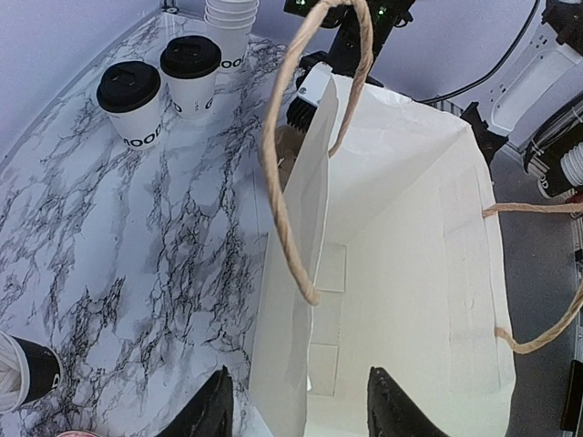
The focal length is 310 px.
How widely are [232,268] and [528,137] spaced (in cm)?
76.8

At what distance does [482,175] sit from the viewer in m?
0.181

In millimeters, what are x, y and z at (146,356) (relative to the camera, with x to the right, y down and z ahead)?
(-184, 160, 321)

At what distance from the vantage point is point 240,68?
53.3 centimetres

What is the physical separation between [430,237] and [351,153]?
9.3 centimetres

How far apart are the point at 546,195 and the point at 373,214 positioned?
0.617 metres

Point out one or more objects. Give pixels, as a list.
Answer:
- bag wall (291, 301)

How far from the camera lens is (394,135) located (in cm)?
21.5

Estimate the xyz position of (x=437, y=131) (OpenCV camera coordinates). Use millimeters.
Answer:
(103, -68, 203)

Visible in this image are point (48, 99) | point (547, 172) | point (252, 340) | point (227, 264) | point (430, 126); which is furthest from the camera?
point (547, 172)

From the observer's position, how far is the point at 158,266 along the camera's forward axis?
36.7 centimetres

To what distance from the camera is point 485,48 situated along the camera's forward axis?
497 mm

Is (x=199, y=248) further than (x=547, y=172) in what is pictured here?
No

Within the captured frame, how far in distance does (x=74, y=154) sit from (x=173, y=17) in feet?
1.373

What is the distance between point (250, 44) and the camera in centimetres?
57.2

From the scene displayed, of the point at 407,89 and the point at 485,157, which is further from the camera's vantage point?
the point at 407,89

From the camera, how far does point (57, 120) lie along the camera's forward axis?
1.349 ft

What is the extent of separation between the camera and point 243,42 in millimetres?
468
